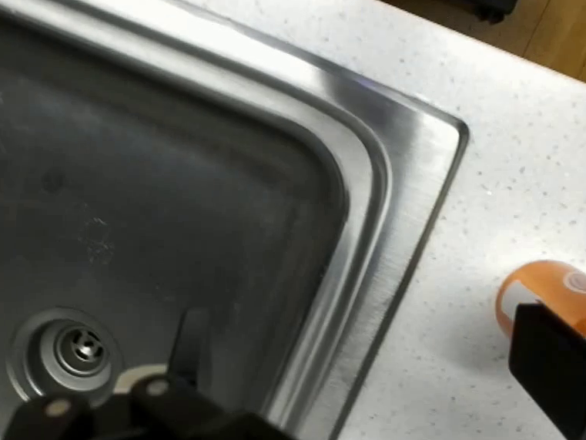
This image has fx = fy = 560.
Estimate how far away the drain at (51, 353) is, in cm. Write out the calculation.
Actual span ≈ 10.3 cm
Opposite edges: (11, 350), (120, 359)
Span in pixels = sqrt((120 - 11)^2 + (359 - 350)^2) = 109 px
Distance from the camera = focal length * actual span / span in pixels = 560 * 10.3 / 109 = 52.9 cm
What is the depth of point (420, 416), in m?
0.40
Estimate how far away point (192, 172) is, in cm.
47.4
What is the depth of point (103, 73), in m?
0.46
